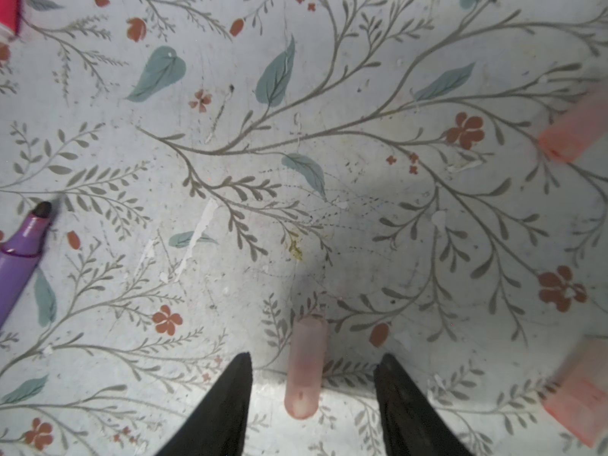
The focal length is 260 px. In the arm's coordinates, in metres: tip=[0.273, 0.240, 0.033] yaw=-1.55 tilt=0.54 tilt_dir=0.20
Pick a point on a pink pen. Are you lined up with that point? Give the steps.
Pink pen: pixel (592, 116)
Where the gripper would land: (317, 343)
Gap right in the picture ~ 0.115 m
Gap up in the picture ~ 0.091 m
Picture right, in the arm's axes = (cos(yaw), sin(yaw)) = (cos(-1.55), sin(-1.55)) = (0.021, -1.000)
Picture up, in the arm's axes = (-sin(yaw), cos(yaw)) = (1.000, 0.021)
Move = gap right * picture right + gap up * picture up = 0.115 * (0.021, -1.000) + 0.091 * (1.000, 0.021) = (0.093, -0.113) m
New position = tip + move = (0.273, 0.240) + (0.093, -0.113) = (0.366, 0.127) m
Distance to move = sqrt(0.093**2 + (-0.113)**2) = 0.146 m
Lined up (within 0.02 m)? 0.146 >= 0.02, so no
